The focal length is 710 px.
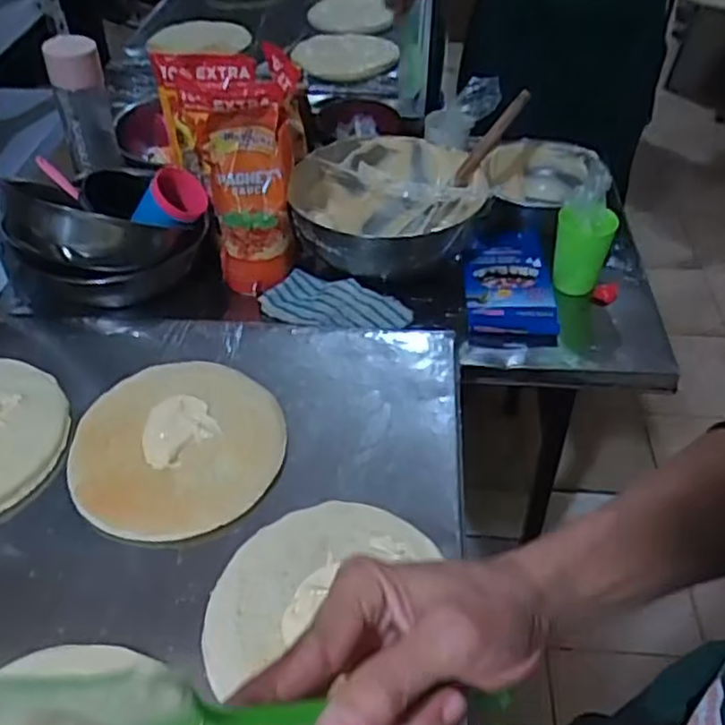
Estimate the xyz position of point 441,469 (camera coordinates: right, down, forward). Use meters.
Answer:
(0.076, 0.102, 0.674)

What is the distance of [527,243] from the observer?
1.022 m

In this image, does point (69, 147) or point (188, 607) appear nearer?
point (188, 607)

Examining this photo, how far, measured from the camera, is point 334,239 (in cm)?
88.3

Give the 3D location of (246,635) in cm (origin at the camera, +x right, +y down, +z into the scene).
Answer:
(-9.0, 21.3, 55.0)

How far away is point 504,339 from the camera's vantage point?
2.985 ft

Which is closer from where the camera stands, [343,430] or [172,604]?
[172,604]

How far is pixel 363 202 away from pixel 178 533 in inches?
23.75

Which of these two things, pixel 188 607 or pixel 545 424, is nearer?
pixel 188 607

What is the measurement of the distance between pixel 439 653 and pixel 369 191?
87.1 cm

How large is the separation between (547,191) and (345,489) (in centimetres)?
67.7

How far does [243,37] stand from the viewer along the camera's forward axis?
1.420m

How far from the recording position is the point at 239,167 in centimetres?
88.3

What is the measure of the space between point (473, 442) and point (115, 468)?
1.118 m

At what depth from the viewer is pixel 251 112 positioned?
0.867 m

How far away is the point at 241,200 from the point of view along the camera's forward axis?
889 millimetres

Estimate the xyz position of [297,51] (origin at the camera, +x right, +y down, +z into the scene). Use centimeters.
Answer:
(-12.6, -60.4, 136.8)

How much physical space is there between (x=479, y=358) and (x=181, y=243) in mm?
406

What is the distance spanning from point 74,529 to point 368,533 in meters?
0.268

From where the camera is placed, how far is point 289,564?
0.597 m

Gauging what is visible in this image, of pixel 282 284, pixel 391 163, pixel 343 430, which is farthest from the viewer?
pixel 391 163

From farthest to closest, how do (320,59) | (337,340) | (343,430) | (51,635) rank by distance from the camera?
(320,59)
(337,340)
(343,430)
(51,635)

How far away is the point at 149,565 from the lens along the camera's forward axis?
2.025ft
